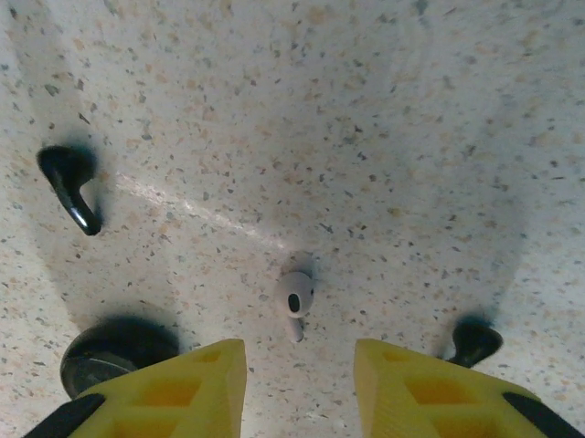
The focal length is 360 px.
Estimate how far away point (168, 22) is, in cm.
9.8
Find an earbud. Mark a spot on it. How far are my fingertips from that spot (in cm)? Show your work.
Where the fingertips would meet: pixel (299, 355), depth ≈ 9.3 cm
Earbud: pixel (295, 287), depth ≈ 11.9 cm
Ahead = object depth − fingertip depth = 11.9 − 9.3 = 2.6 cm
Right of the fingertips ≈ -0.1 cm
Down from the fingertips ≈ -1.3 cm
Total distance = √(ahead² + right² + down²) = √(2.6² + (-0.1)² + (-1.3)²) = 2.9 cm
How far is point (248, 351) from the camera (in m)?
0.15
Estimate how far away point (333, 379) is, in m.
0.15
